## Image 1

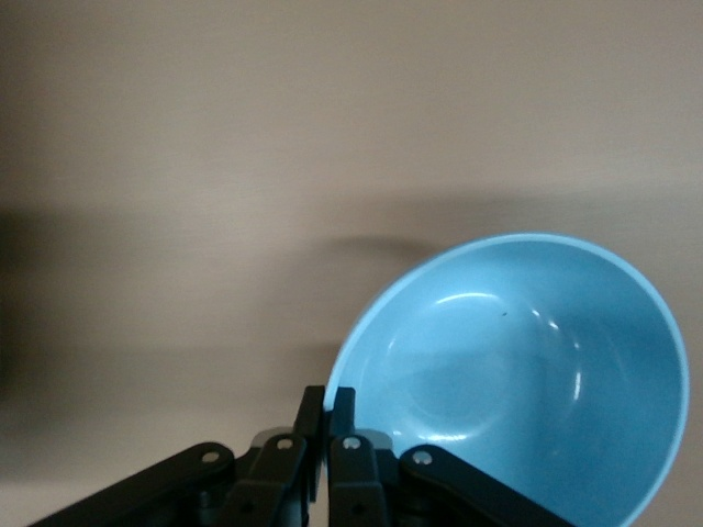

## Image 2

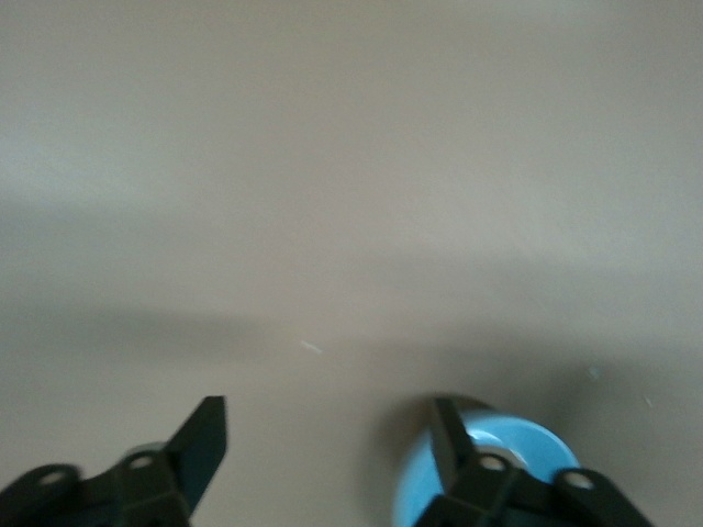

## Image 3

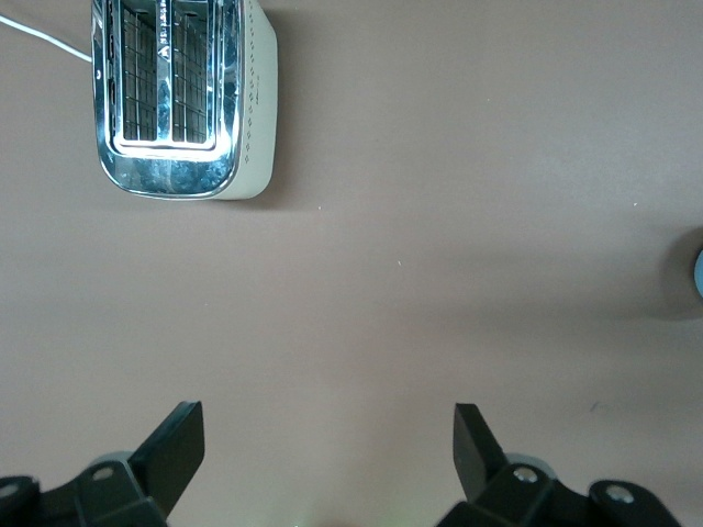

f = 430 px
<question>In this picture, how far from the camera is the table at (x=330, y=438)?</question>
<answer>Estimated at 661 millimeters.</answer>
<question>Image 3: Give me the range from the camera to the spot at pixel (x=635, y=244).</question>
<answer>Somewhere near 599 millimeters.</answer>
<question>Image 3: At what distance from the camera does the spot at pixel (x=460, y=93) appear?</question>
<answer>Roughly 579 millimeters.</answer>
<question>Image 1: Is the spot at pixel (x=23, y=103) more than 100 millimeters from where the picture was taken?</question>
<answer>yes</answer>
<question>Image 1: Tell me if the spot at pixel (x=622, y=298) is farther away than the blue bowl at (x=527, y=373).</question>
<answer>no</answer>
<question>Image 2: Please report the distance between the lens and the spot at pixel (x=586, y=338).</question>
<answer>It's 336 millimeters away.</answer>
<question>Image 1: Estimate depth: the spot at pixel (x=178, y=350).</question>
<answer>The depth is 212 millimeters.</answer>
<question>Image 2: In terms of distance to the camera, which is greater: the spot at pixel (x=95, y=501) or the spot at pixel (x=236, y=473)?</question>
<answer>The spot at pixel (x=236, y=473) lies farther out.</answer>
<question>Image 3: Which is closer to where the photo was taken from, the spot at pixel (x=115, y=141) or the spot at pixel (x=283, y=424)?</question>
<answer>That's the spot at pixel (x=115, y=141).</answer>
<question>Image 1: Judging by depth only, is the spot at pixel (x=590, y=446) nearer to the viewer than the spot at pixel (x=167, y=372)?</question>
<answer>yes</answer>
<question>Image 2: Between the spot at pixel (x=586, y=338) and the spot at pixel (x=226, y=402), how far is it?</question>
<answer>It's about 281 millimeters.</answer>
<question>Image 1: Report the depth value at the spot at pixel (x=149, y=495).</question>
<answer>98 millimeters from the camera.</answer>
